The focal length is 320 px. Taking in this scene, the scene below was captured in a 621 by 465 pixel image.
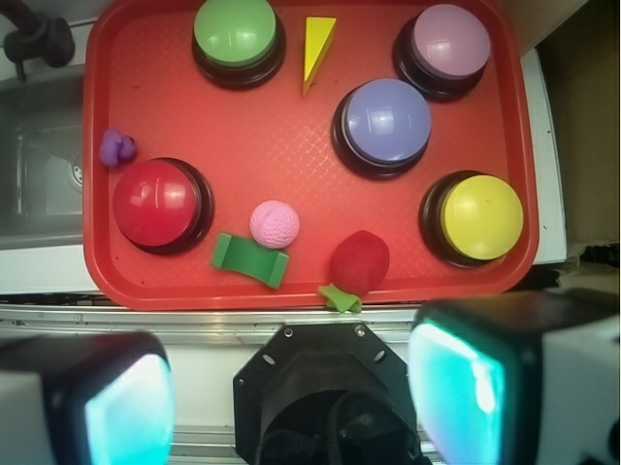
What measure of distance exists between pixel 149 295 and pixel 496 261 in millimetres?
318

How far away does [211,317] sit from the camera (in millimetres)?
282

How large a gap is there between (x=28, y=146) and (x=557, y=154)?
537mm

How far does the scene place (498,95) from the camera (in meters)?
0.302

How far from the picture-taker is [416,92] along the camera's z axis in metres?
0.262

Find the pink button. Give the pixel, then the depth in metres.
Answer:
(451, 41), 0.261 metres

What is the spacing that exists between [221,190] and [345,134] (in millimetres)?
121

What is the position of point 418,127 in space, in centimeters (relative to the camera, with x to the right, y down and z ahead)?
(10.2, -9.1, 26.0)

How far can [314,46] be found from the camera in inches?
10.30

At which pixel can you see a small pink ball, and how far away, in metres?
(274,223), 0.261 metres

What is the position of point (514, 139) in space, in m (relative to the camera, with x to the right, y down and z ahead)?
(0.212, -0.095, 0.295)

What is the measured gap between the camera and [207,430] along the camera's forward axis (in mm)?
279

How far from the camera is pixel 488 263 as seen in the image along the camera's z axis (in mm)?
275

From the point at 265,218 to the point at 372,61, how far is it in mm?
185

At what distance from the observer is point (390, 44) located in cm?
30.0

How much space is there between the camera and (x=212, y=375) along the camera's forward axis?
282 millimetres
